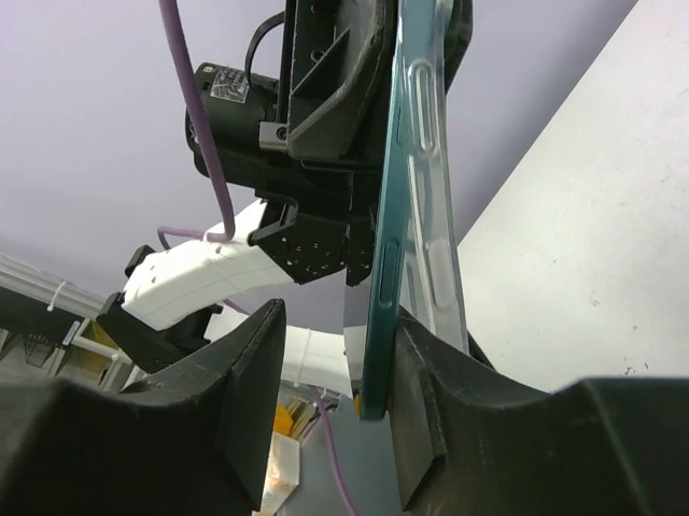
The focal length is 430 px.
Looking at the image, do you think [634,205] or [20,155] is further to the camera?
[20,155]

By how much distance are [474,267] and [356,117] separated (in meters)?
0.571

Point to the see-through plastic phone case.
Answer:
(436, 194)

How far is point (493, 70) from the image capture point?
2.160ft

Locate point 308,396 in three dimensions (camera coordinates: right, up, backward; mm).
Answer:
(-69, -284, -859)

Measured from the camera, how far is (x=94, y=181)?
643 mm

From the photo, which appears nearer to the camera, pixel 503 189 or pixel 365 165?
pixel 365 165

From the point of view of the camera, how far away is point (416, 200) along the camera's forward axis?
0.108 meters

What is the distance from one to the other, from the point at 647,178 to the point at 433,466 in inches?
20.38

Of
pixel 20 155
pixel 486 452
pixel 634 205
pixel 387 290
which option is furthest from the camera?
pixel 20 155

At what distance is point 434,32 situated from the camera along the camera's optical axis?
3.81 inches

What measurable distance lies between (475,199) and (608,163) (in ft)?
0.816

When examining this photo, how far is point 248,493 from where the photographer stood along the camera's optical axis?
89 millimetres

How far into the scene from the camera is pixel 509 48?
0.649 m

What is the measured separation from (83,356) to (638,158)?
3338 millimetres

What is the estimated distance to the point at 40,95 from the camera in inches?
23.06

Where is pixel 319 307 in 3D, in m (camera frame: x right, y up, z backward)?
(-0.043, -0.096, -0.795)

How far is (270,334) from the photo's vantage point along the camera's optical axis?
4.47 inches
